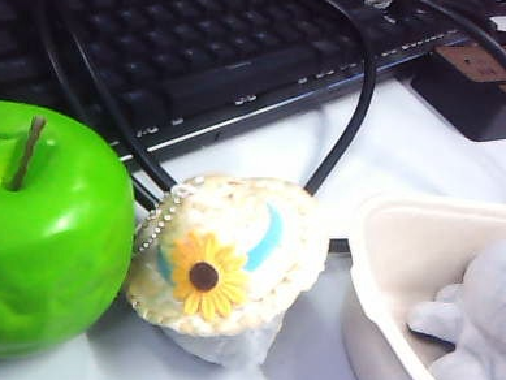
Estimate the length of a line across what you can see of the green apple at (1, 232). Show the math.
True span ~ 7.9 cm
Opposite edges: (1, 102), (1, 355)
Span in pixels = 355 - 102 = 253 px
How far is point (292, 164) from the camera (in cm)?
33.0
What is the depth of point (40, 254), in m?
0.162
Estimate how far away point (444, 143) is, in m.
0.393
